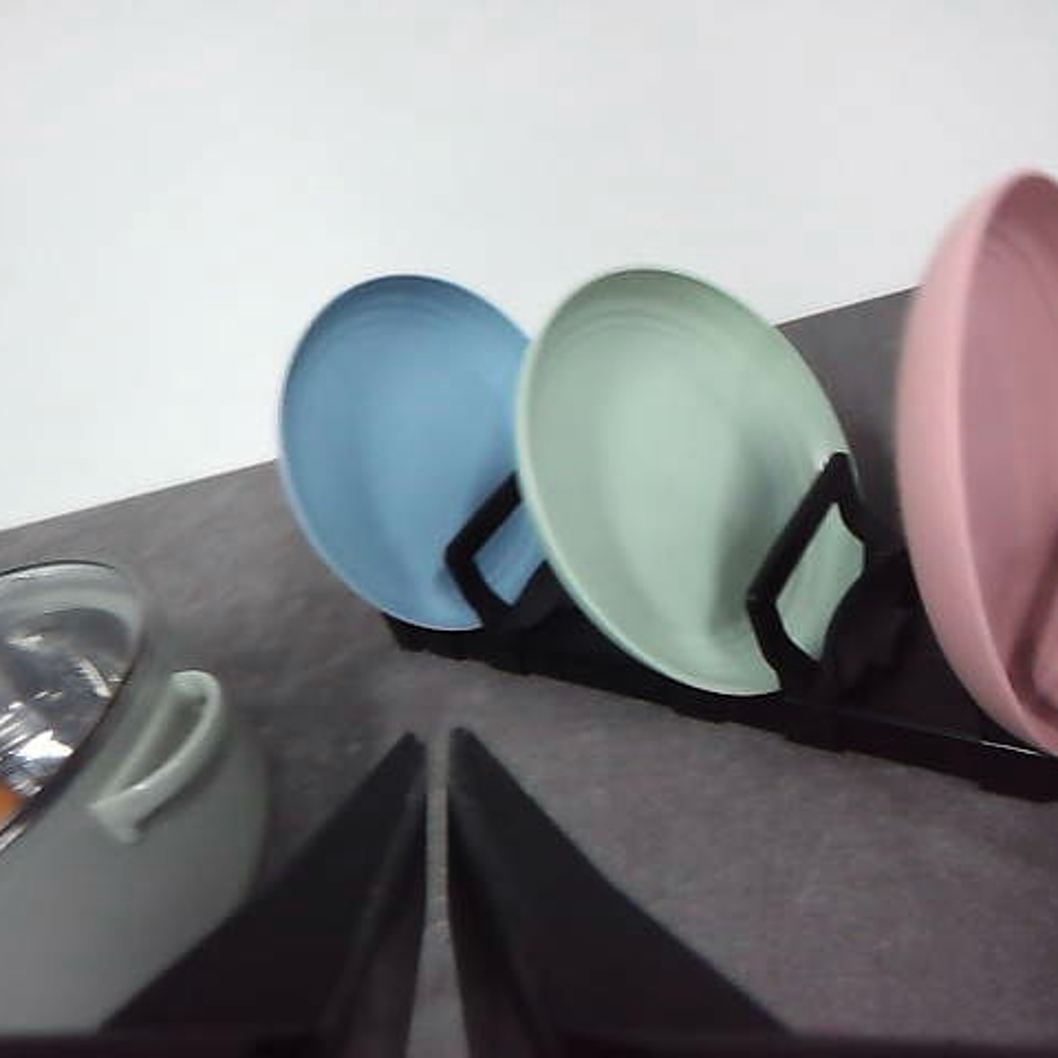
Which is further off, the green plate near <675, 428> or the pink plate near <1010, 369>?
green plate

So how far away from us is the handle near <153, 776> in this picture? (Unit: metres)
0.379

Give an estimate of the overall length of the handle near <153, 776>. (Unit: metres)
0.072

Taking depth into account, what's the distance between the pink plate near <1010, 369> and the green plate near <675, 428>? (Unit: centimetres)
14.2

